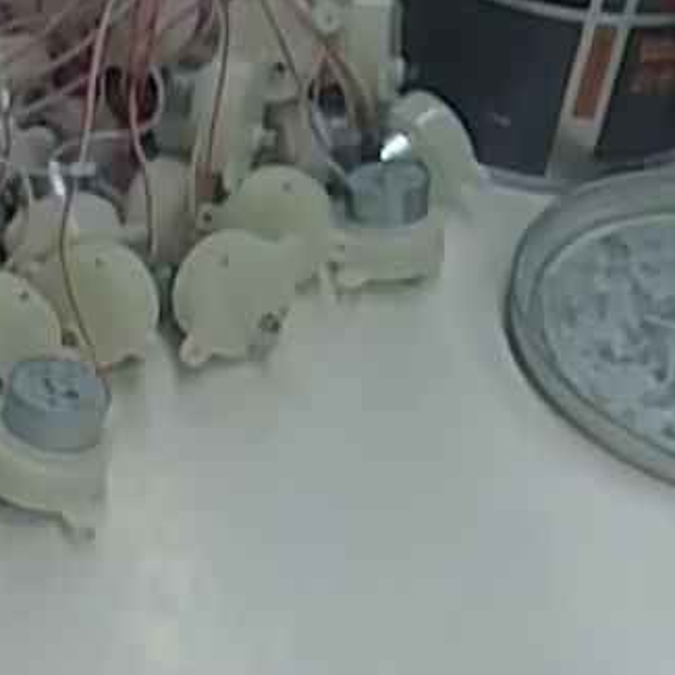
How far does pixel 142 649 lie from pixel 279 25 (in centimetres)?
18.8

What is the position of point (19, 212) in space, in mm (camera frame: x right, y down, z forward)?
(-84, -33, 389)

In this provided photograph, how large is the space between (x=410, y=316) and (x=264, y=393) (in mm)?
53

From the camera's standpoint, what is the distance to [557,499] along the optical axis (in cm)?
36.5

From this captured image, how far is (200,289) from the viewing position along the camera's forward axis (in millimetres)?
381

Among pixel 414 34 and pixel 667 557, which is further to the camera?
pixel 414 34

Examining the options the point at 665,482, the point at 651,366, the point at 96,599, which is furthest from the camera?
the point at 651,366

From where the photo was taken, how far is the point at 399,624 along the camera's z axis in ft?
1.102

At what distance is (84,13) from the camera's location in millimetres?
387

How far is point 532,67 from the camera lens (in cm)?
44.9

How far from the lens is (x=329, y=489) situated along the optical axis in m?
0.367

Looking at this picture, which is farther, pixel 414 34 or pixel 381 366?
pixel 414 34

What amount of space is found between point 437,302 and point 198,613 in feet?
0.432

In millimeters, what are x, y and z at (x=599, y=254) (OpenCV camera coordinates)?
(77, -24, 449)

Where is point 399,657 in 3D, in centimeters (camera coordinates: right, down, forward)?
(1.4, 7.1, 33.0)

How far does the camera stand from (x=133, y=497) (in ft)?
1.171

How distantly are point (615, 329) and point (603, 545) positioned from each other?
0.089 meters

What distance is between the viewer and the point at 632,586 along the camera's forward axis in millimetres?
347

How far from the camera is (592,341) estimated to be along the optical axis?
422 mm

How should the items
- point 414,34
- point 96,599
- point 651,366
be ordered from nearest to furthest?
point 96,599 < point 651,366 < point 414,34

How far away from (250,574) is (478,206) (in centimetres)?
16.1

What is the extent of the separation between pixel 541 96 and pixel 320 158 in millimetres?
72
